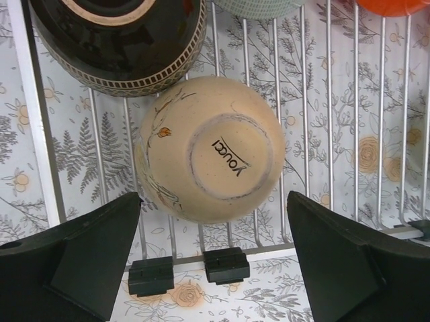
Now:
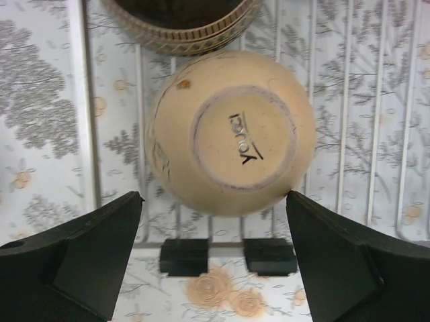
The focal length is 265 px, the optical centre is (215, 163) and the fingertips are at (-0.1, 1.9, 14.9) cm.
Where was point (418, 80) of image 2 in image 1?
[322, 86]
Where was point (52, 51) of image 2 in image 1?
out of view
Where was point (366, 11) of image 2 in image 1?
[276, 27]
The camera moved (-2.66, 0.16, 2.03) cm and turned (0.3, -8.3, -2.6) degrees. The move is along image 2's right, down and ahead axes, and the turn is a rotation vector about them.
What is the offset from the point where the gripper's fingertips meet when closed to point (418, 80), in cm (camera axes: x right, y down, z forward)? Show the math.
Match in image 1: (322, 86)
Lens distortion: small
Corrected for the turn = (322, 86) rotated by (-0.3, 8.3, 2.6) degrees = (373, 88)
Parallax in x = 373 − 418 = -45 px
Pixels from centre = 373 − 215 = 158 px
Depth = (focal length × move right − pixels from centre × move ahead) ÷ parallax = (265 × (-2.66) − 158 × 2.03) ÷ (-45) = (-704.9 − 320.74) ÷ (-45) = -1025.64 ÷ (-45) = 22.8 cm
Right of the camera ≈ 17.8 cm
Down from the camera ≈ -7.4 cm
From the fingertips = (right, down, depth) − fingertips = (17.8, -7.4, 22.8) − (-0.1, 1.9, 14.9) = (17.9, -9.3, 7.9) cm
Between the fingers? no
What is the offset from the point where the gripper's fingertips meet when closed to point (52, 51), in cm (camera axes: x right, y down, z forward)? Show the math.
Match in image 1: out of view, so can't triangulate
Depth ≈ 21.6 cm
Right of the camera ≈ -13.5 cm
Down from the camera ≈ -9.3 cm
From the fingertips = (right, down, depth) − fingertips = (-13.5, -9.3, 21.6) − (-0.1, 1.9, 14.9) = (-13.4, -11.2, 6.7) cm
Between the fingers? no
